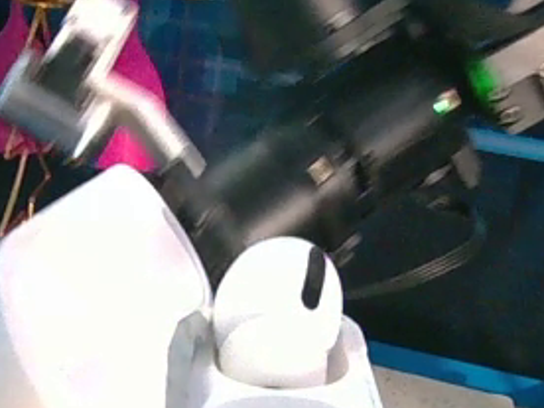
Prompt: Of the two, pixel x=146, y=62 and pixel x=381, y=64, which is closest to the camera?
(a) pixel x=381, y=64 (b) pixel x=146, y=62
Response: a

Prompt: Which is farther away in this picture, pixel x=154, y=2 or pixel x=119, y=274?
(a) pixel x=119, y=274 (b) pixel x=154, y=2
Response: b

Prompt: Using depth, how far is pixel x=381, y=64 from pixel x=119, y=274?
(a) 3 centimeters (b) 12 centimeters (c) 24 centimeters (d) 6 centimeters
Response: c

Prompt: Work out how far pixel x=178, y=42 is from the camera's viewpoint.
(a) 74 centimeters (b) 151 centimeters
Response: a

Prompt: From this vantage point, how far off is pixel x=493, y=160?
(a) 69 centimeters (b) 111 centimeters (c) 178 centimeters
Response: a

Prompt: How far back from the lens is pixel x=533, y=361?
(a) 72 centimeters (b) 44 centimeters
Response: a

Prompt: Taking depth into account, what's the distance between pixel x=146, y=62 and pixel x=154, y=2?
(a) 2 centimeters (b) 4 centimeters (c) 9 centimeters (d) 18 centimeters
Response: c

